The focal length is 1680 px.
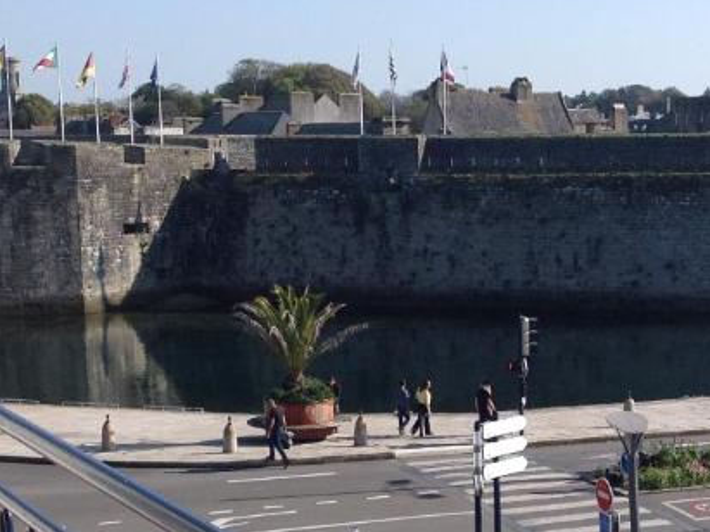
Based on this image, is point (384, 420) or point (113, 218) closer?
point (384, 420)

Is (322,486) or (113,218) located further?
(113,218)

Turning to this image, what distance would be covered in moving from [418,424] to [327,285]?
38.1 m

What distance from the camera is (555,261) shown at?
216 ft

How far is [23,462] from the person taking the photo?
26537 mm

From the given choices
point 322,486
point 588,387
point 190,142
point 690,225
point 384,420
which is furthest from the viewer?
point 190,142

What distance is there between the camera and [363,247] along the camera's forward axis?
68777mm

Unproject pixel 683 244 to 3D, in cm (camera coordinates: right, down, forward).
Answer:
(1247, -85, 6349)

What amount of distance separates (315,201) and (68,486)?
4397cm

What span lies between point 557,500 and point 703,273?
40.3 m

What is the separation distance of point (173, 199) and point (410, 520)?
153ft

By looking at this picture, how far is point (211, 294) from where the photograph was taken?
6851cm

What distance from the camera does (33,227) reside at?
64005 mm

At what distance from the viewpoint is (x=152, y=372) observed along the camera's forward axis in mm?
51560

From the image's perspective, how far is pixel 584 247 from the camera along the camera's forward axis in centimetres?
6535

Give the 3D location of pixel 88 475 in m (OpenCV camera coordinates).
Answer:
(-0.54, 0.43, 3.46)

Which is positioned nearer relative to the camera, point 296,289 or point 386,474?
point 386,474

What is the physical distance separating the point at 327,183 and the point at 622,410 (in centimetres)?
3747

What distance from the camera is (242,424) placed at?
32.8 meters

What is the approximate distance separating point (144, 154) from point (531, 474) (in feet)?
142

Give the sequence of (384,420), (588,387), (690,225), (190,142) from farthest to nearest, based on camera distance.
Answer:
(190,142)
(690,225)
(588,387)
(384,420)

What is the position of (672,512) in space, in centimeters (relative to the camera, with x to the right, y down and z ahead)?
(448, 346, 2332)

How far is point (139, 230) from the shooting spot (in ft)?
220
